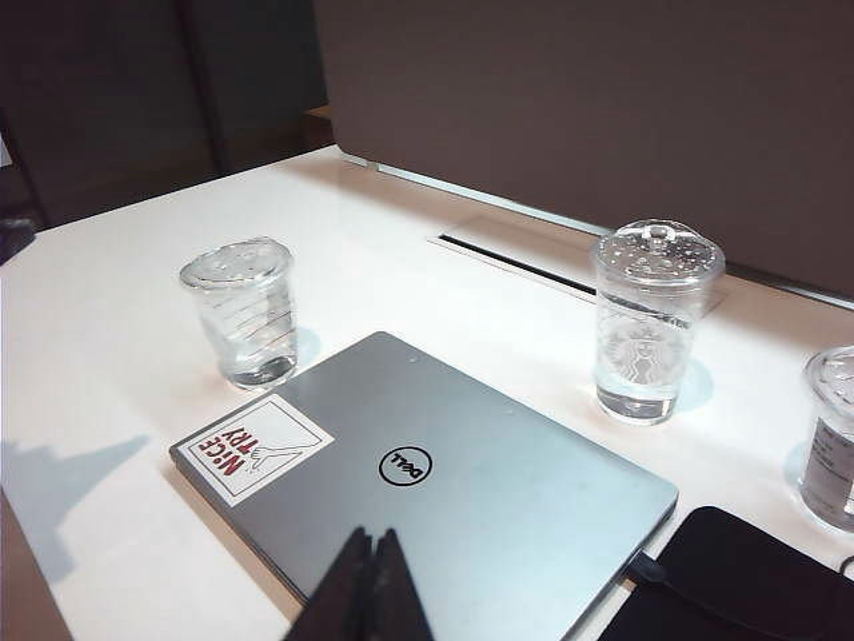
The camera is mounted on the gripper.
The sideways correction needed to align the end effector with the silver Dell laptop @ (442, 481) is 9 mm right.
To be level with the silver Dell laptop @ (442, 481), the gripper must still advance 252 mm.
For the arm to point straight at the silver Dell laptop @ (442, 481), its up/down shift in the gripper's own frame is 249 mm down.
